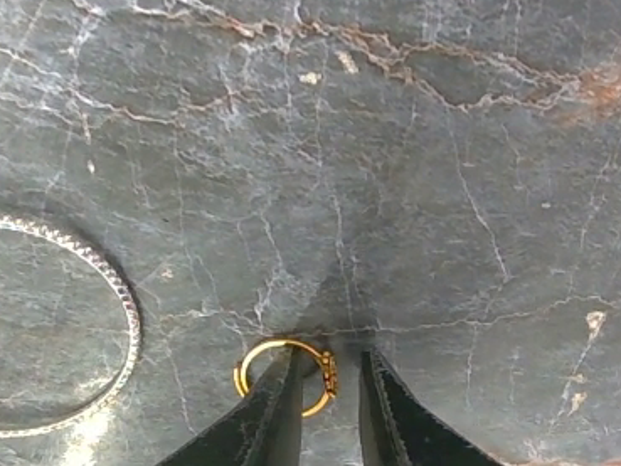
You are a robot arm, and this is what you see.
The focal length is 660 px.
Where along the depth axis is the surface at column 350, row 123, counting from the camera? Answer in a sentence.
Seen from the camera, the surface at column 350, row 123 lies at a depth of 12.5 cm.
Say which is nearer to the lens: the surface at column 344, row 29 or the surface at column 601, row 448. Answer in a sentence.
Comparing how far the surface at column 344, row 29 and the surface at column 601, row 448 are from the camera, the nearer is the surface at column 344, row 29.
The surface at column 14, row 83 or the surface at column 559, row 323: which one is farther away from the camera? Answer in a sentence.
Of the surface at column 14, row 83 and the surface at column 559, row 323, the more remote from the camera is the surface at column 559, row 323.
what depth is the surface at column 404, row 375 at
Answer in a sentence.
Seen from the camera, the surface at column 404, row 375 lies at a depth of 15.5 cm.
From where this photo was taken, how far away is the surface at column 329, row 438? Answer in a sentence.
Relative to the camera, the surface at column 329, row 438 sits at a depth of 16.3 cm.
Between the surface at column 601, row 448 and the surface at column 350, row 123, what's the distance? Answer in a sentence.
The real-world distance between the surface at column 601, row 448 and the surface at column 350, row 123 is approximately 11.7 cm.
